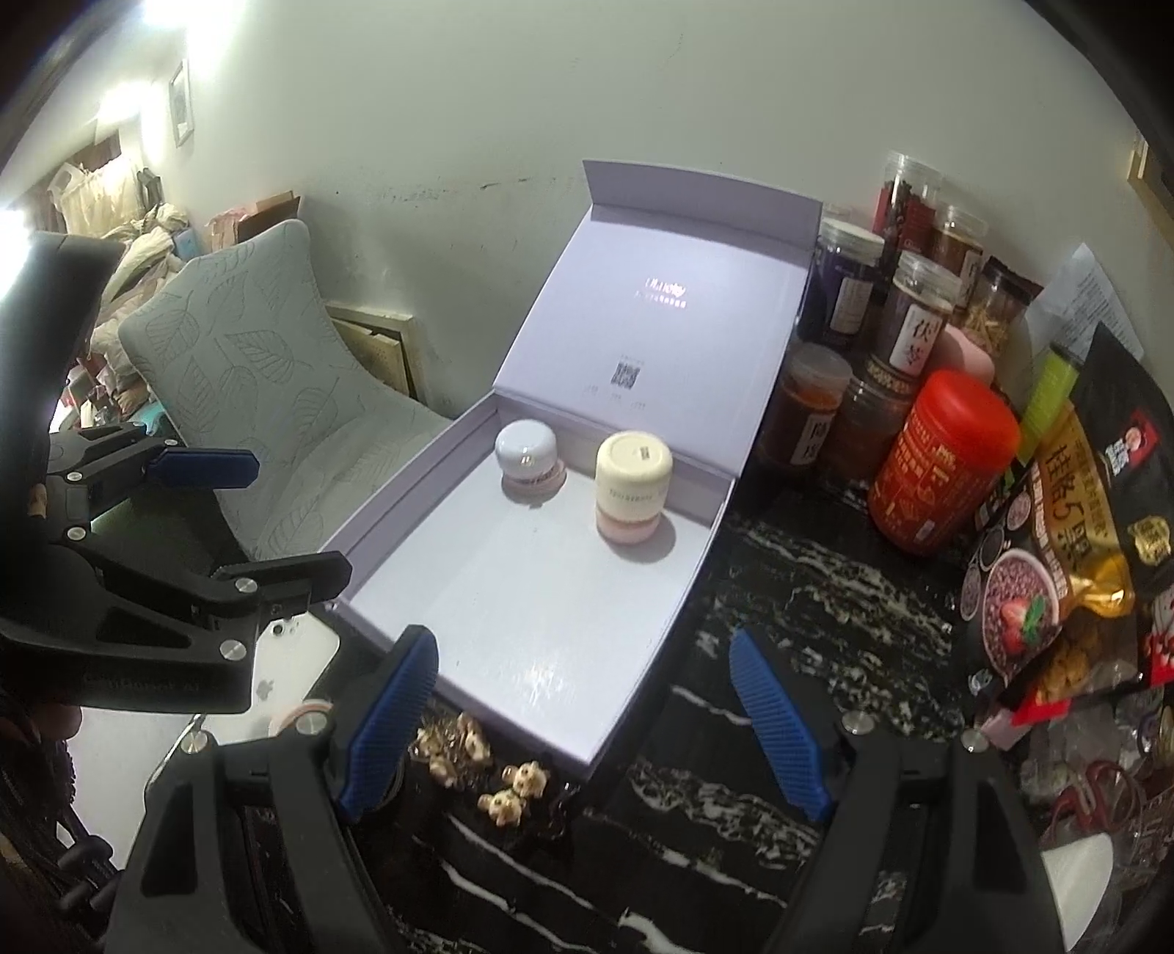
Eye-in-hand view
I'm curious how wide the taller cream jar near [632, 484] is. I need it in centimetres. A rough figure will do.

Approx. 5 centimetres.

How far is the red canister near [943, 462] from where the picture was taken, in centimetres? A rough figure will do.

Approx. 28 centimetres.

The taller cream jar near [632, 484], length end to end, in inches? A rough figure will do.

Approx. 3 inches.

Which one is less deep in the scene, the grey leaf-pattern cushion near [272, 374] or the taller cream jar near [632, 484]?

The taller cream jar.

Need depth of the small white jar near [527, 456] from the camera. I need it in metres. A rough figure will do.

Approx. 0.35 metres.

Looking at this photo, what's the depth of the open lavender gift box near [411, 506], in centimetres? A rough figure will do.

Approx. 35 centimetres.

